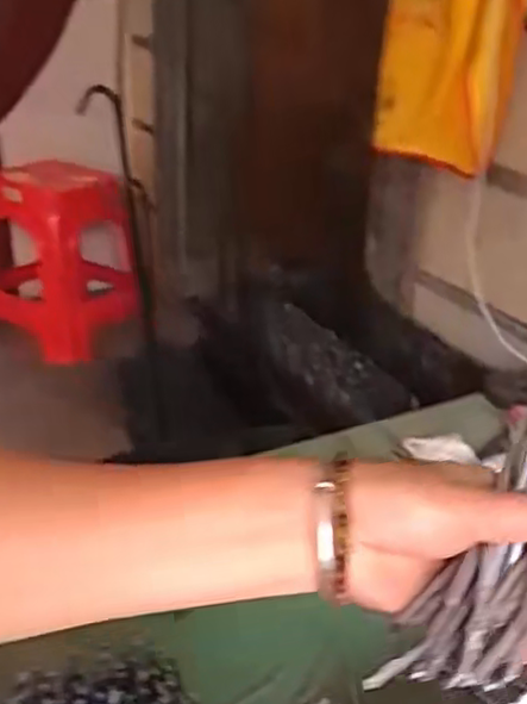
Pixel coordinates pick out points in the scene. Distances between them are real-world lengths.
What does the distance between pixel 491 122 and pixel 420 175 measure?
0.556ft

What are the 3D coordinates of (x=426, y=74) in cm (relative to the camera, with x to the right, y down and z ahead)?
(27.2, -45.0, 135.0)

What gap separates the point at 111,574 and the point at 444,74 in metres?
1.20

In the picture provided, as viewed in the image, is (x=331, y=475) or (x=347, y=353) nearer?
(x=331, y=475)

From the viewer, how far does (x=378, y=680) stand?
293mm

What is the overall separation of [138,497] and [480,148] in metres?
1.17

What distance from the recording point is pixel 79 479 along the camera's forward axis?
320 mm

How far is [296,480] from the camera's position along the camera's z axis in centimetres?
32.0

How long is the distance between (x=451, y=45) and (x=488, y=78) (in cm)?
7.7

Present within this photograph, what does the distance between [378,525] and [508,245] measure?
1203 millimetres

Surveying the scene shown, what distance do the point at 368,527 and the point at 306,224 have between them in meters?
1.69

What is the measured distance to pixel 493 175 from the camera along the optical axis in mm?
1364

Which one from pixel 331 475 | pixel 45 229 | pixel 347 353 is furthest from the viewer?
pixel 45 229

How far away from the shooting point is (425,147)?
4.645ft

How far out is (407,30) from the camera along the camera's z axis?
4.340ft

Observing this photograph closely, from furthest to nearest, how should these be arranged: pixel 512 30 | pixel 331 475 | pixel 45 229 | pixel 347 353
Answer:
pixel 45 229
pixel 347 353
pixel 512 30
pixel 331 475

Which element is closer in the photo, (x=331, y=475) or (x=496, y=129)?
(x=331, y=475)

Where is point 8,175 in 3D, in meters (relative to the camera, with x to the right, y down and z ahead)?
(-0.726, -0.494, 2.457)

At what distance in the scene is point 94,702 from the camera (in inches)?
17.34

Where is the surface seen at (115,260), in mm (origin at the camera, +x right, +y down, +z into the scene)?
(-467, -283, 2663)

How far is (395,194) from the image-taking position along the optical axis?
1554 mm

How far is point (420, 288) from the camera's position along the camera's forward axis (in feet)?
5.17

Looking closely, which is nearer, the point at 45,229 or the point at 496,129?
the point at 496,129
